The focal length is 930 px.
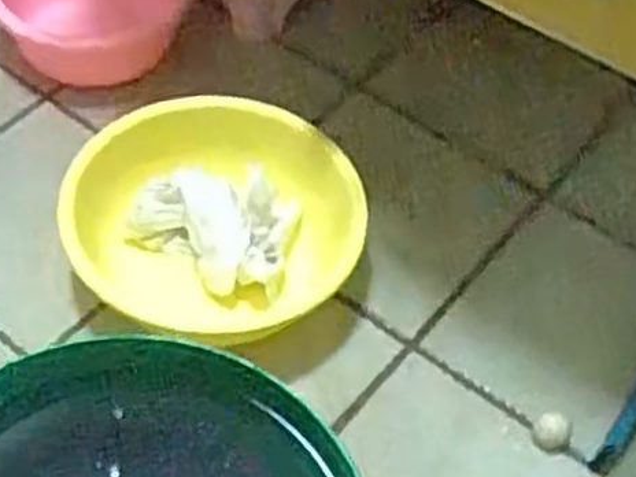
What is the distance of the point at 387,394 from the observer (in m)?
1.010

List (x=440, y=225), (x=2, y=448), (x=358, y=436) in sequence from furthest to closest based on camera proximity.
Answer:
(x=440, y=225) → (x=358, y=436) → (x=2, y=448)

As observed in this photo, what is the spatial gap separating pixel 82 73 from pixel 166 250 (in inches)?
12.14

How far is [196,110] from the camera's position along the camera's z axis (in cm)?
111.2

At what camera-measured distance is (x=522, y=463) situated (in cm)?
98.0

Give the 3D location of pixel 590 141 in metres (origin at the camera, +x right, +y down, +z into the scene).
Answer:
(0.320, -0.111, 1.154)

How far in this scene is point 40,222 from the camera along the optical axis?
1.076 m

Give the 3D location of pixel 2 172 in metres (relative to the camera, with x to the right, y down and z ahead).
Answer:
(-0.381, -0.079, 1.111)

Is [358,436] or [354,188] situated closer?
[358,436]

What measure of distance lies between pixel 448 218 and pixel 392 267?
0.313 ft

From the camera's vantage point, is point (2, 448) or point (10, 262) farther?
point (10, 262)

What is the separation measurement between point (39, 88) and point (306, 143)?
1.390 feet

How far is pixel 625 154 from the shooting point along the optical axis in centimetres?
114.8

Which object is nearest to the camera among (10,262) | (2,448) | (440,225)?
(2,448)

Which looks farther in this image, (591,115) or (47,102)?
(47,102)

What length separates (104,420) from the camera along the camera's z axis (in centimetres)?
55.8

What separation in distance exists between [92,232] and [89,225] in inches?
0.50

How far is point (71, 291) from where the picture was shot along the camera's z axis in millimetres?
1043

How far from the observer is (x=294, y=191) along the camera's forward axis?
1.136 meters

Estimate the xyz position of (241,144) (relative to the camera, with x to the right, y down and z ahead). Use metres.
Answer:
(-0.093, -0.111, 1.136)

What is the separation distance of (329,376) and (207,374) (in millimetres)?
454

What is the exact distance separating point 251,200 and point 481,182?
1.095 feet

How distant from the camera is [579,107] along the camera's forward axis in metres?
1.132
